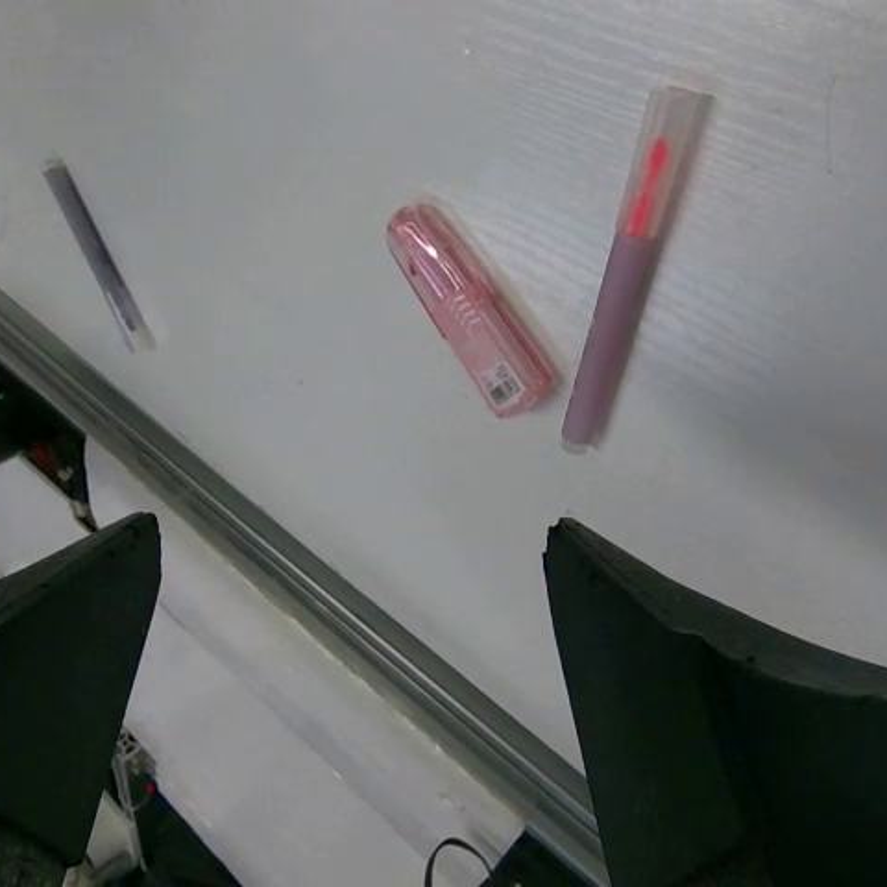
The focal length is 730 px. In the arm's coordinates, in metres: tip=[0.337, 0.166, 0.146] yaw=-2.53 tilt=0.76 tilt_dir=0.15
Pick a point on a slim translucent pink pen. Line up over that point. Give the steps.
Slim translucent pink pen: pixel (621, 279)
Spot straight below the gripper: (614, 343)
Offset right in the picture ≈ -0.001 m
Offset up in the picture ≈ 0.021 m
Picture right, in the arm's axes = (cos(yaw), sin(yaw)) = (cos(-2.53), sin(-2.53)) = (-0.819, -0.574)
Picture up, in the arm's axes = (-sin(yaw), cos(yaw)) = (0.574, -0.819)
Move = offset right × picture right + offset up × picture up = -0.001 × (-0.819, -0.574) + 0.021 × (0.574, -0.819) = (0.013, -0.017) m
Goal = tip + move = (0.337, 0.166) + (0.013, -0.017) = (0.350, 0.149) m
Distance to move = √(0.013² + (-0.017)²) = 0.021 m
Already lined up (within 0.02 m)? 0.021 ≥ 0.02, so no
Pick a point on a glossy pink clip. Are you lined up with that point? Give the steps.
Glossy pink clip: pixel (470, 331)
Spot straight below the gripper: (614, 343)
Offset right in the picture ≈ -0.052 m
Offset up in the picture ≈ -0.009 m
Picture right, in the arm's axes = (cos(yaw), sin(yaw)) = (cos(-2.53), sin(-2.53)) = (-0.819, -0.574)
Picture up, in the arm's axes = (-sin(yaw), cos(yaw)) = (0.574, -0.819)
Move = offset right × picture right + offset up × picture up = -0.052 × (-0.819, -0.574) + (-0.009) × (0.574, -0.819) = (0.037, 0.037) m
Goal = tip + move = (0.337, 0.166) + (0.037, 0.037) = (0.374, 0.203) m
Distance to move = √(0.037² + 0.037²) = 0.052 m
Lined up (within 0.02 m)? 0.052 ≥ 0.02, so no
